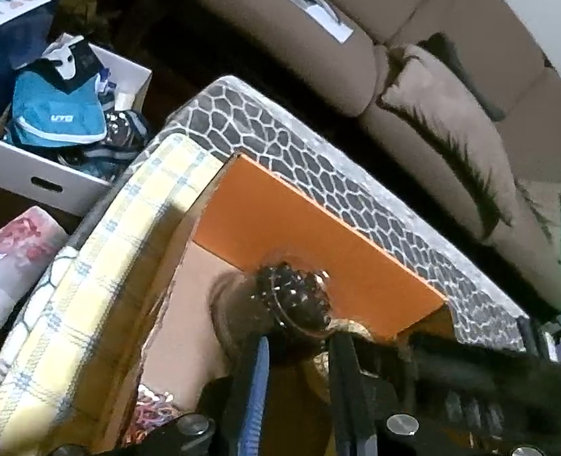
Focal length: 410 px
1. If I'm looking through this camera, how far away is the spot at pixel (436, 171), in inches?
41.0 inches
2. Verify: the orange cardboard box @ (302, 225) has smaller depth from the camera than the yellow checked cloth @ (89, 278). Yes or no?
no
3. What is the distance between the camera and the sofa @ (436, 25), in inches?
51.8 inches
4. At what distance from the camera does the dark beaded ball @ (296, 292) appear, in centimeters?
28.0 centimeters
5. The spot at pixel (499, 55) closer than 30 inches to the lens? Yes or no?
no
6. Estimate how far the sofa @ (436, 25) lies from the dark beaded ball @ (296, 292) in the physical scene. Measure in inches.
55.9 inches
